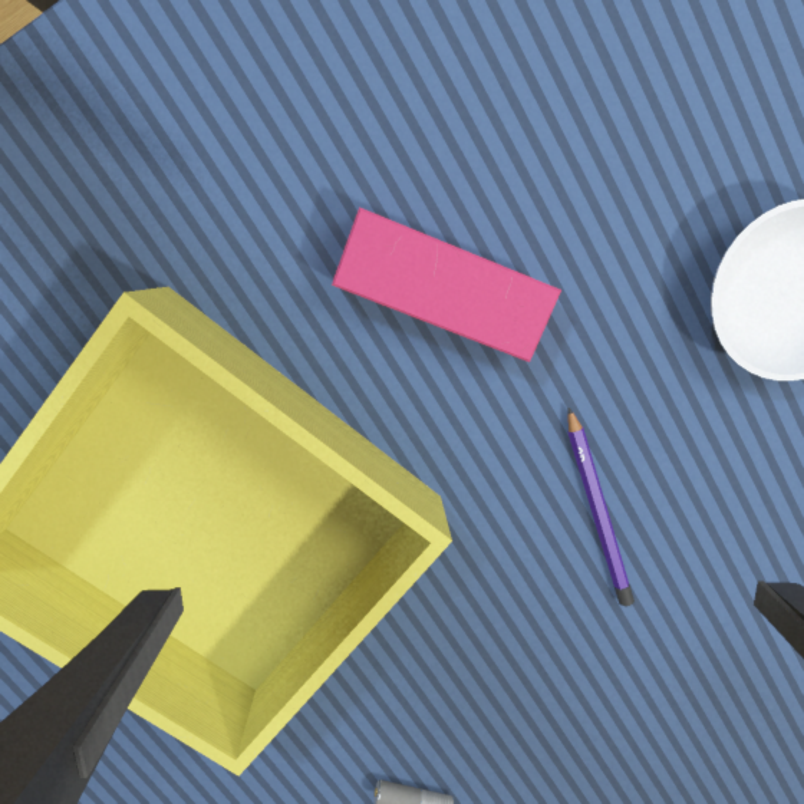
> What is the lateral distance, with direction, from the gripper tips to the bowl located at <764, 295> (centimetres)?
18.1 cm to the right
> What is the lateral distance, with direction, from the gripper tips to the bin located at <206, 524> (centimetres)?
12.4 cm to the left
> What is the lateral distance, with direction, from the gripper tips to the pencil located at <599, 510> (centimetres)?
10.0 cm to the right
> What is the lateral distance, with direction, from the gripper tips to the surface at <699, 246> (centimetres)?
14.4 cm to the right
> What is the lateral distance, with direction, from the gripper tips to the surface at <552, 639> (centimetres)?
8.0 cm to the right
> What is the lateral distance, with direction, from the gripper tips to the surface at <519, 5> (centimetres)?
4.3 cm to the right
